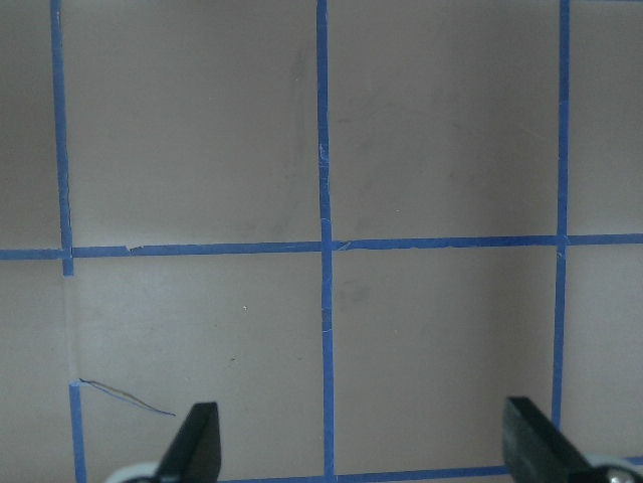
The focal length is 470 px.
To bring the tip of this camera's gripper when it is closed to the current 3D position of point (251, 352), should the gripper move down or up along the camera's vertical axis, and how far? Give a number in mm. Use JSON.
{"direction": "down", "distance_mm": 52}

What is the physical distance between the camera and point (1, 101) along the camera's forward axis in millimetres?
427

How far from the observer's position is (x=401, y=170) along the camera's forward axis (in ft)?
1.497

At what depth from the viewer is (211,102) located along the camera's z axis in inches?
17.31

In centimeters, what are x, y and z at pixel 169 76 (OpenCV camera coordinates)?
(-14.4, -15.3, 43.5)

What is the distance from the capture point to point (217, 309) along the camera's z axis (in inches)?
17.96

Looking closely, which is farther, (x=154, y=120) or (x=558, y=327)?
(x=558, y=327)

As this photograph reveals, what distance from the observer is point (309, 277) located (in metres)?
0.459

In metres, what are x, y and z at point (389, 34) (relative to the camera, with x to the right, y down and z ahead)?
(0.062, -0.197, 0.445)

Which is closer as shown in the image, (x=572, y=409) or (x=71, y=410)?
(x=71, y=410)

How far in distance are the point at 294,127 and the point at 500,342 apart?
0.299m

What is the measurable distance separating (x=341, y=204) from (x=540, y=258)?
0.209 m

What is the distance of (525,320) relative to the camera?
47.7 cm

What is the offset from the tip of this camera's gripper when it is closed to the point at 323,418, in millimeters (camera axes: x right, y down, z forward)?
(-12, 120, 312)

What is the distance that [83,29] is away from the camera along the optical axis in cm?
42.7

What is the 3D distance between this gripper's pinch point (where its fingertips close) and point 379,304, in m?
0.309

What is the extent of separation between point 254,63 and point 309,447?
38.0 centimetres

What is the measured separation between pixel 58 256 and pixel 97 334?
0.273ft

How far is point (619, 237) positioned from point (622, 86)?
152 millimetres

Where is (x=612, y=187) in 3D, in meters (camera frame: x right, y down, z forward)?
(0.292, -0.055, 0.472)

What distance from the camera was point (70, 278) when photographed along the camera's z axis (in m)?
0.445

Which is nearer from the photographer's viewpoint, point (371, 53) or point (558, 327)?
point (371, 53)

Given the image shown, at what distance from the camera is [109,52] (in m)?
0.430

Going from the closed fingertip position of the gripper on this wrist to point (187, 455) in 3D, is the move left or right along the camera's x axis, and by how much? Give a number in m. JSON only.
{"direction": "left", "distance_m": 0.045}

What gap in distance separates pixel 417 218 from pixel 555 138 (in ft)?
0.521
